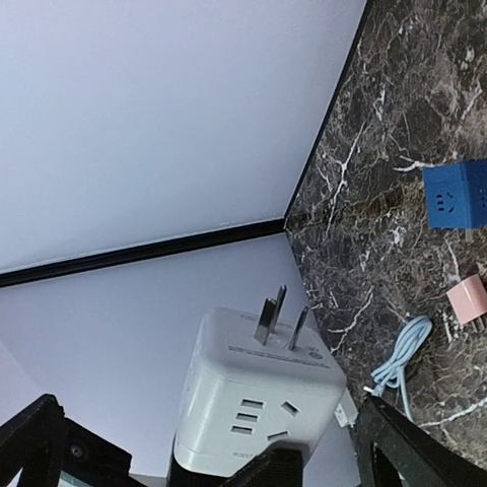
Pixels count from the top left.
I need the white plug cube at [255, 396] at the pink charger. Do I move it left or right in the picture?
A) left
B) right
Answer: B
To reach where the pink charger sits, must the white plug cube at [255, 396] move closer to the camera or farther from the camera?
A) closer
B) farther
Answer: B
